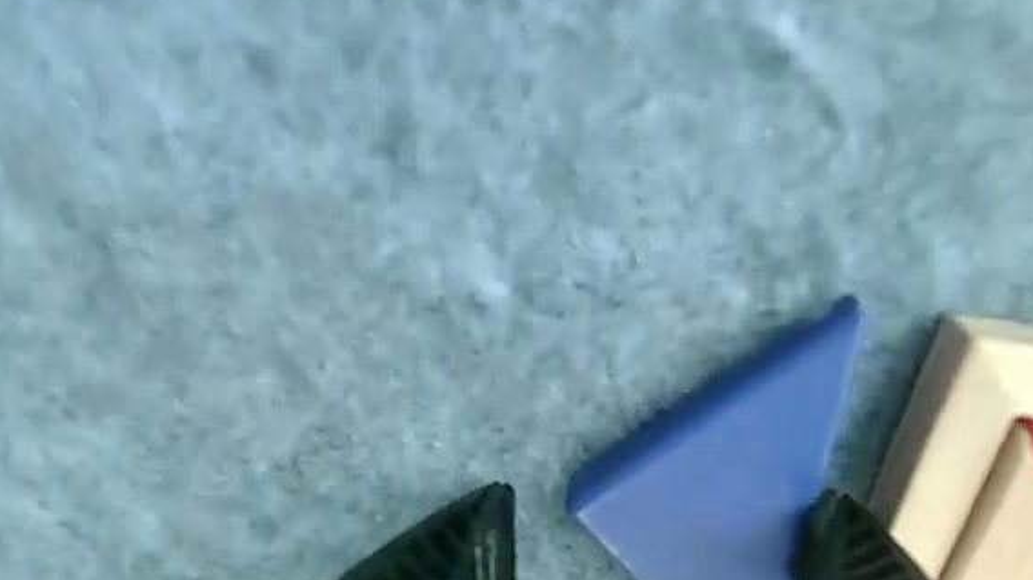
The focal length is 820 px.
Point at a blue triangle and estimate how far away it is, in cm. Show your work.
Location: (730, 484)
Endpoints: (613, 444), (813, 499)
Size in the image = sqrt((813 - 613)**2 + (499 - 444)**2) = 207 px
True size ~ 3.0 cm
Distance = focal length * true size / size in the image = 820 * 3.0 / 207 = 11.9 cm
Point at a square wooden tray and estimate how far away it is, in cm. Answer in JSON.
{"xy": [957, 382], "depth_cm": 10.8}
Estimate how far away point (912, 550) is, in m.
0.119
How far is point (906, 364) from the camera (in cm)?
11.6
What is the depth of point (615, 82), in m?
0.101
